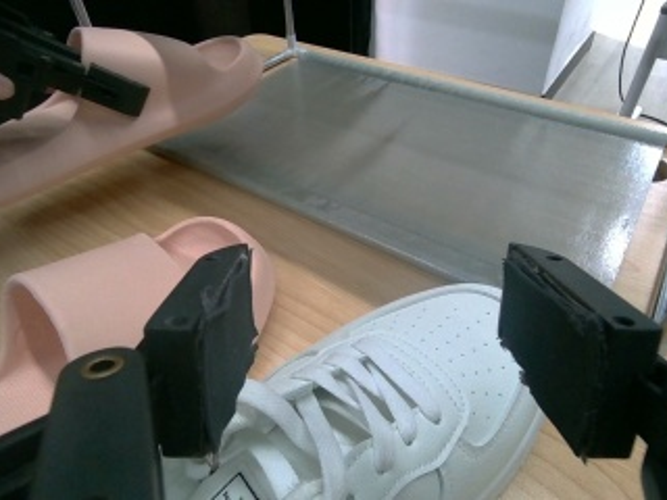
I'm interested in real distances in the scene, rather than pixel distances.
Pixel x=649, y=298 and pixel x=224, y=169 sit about 34 cm from each other.
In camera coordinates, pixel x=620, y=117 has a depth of 43 cm.
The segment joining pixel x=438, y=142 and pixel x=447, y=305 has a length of 24 cm.
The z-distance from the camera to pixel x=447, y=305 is 22 cm.
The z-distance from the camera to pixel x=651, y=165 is 38 cm.
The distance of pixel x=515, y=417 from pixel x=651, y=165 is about 31 cm.
